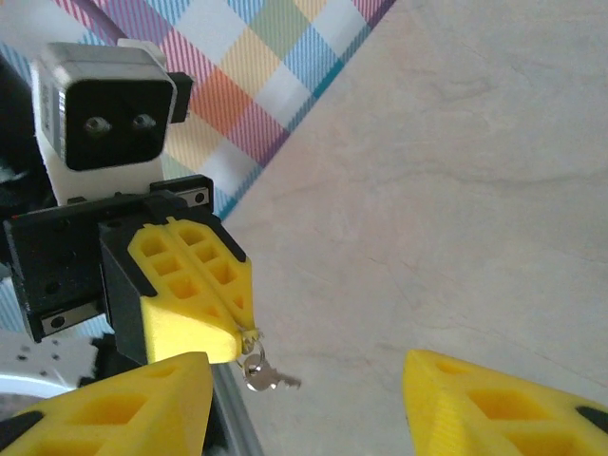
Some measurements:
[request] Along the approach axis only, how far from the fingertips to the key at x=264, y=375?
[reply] 3.6 cm.
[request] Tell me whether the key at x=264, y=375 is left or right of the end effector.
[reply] Left.
